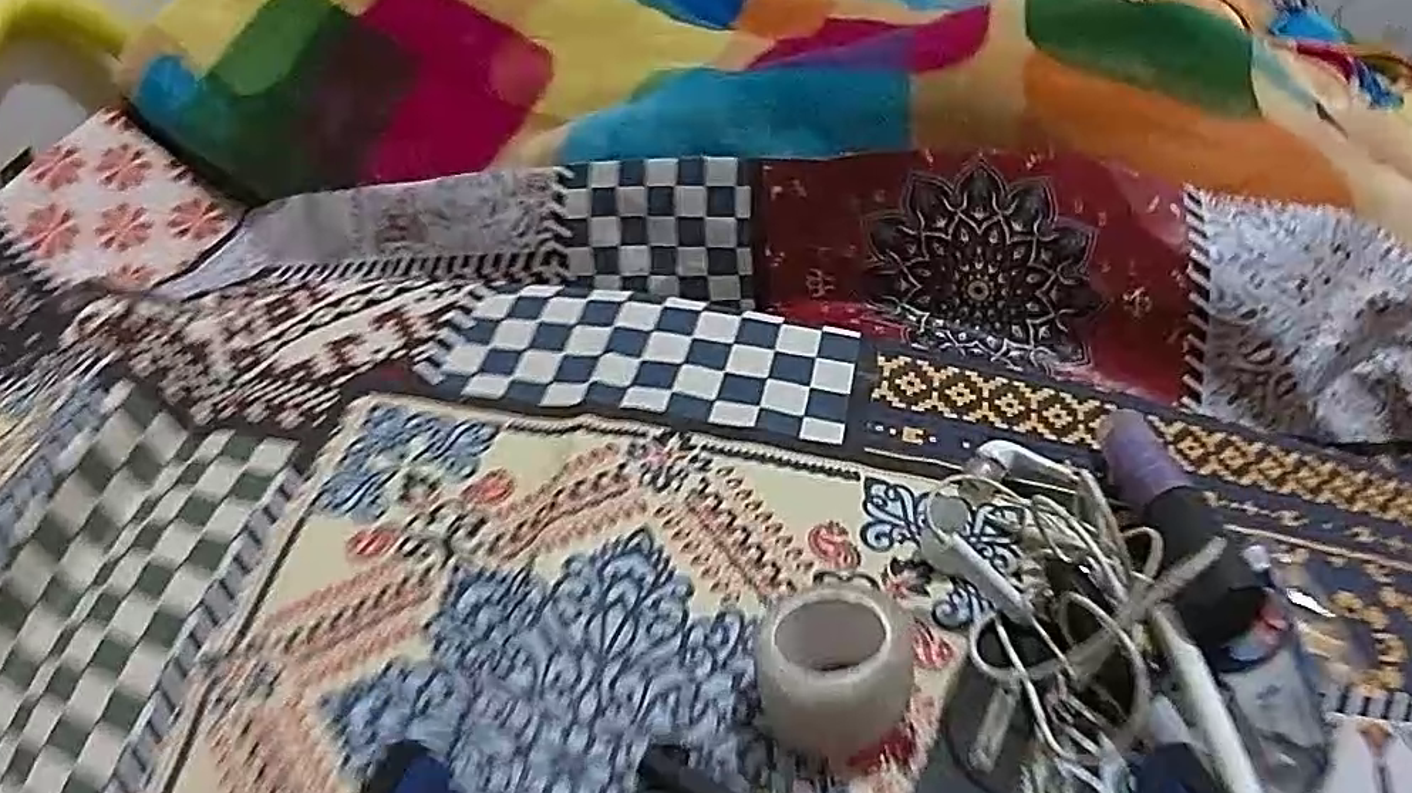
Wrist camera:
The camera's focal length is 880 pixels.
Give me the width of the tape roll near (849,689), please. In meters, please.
0.036 meters
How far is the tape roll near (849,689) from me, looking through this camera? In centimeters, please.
19.1 centimeters
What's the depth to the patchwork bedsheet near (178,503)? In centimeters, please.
23.9 centimeters
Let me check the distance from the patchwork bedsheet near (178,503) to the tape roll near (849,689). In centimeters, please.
22.7 centimeters
